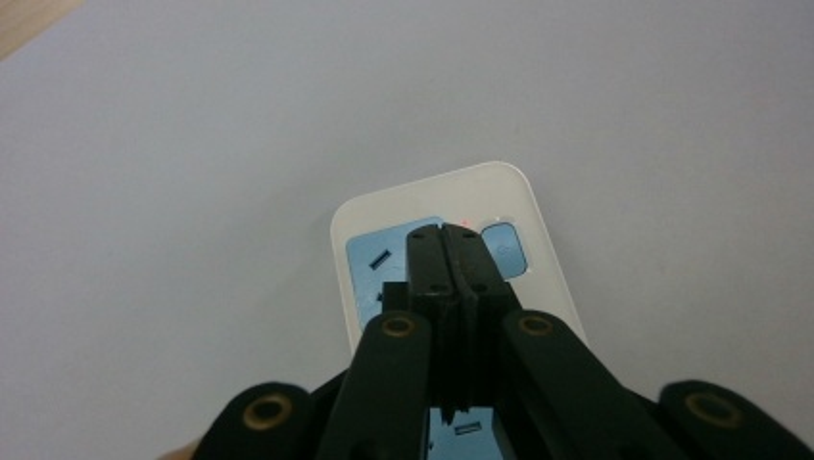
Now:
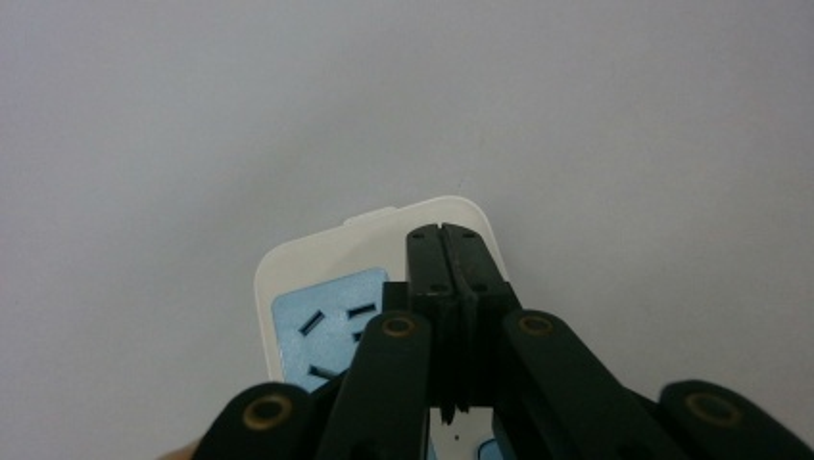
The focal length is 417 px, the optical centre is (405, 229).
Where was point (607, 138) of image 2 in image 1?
[631, 125]
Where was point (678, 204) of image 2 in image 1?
[695, 180]
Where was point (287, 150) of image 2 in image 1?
[349, 131]
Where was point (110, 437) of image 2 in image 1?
[188, 371]
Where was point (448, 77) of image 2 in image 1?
[490, 73]
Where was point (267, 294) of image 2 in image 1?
[342, 236]
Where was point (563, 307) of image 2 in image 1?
[593, 265]
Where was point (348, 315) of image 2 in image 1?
hidden
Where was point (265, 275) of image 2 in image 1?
[340, 221]
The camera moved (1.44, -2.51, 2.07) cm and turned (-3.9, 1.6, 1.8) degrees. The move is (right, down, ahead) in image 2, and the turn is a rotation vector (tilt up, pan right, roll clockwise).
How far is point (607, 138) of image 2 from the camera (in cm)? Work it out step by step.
In image 1: (631, 125)
Lens distortion: small
With the camera's turn undone = (631, 125) rotated by (3.9, -1.6, -1.8) degrees = (617, 89)
Disparity in y = 89 − 138 = -49 px
Pixels from centre = 89 − 229 = -140 px
Depth = (focal length × move down − pixels from centre × move ahead) ÷ disparity = (417 × (-2.51) − (-140) × 2.07) ÷ (-49) = (-1046.67 − (-289.8)) ÷ (-49) = -756.87 ÷ (-49) = 15.4 cm
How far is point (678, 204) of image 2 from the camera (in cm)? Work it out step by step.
In image 1: (695, 180)
Lens distortion: small
With the camera's turn undone = (695, 180) rotated by (3.9, -1.6, -1.8) degrees = (679, 143)
Disparity in y = 143 − 204 = -61 px
Pixels from centre = 143 − 229 = -86 px
Depth = (focal length × move down − pixels from centre × move ahead) ÷ disparity = (417 × (-2.51) − (-86) × 2.07) ÷ (-61) = (-1046.67 − (-178.02)) ÷ (-61) = -868.65 ÷ (-61) = 14.2 cm
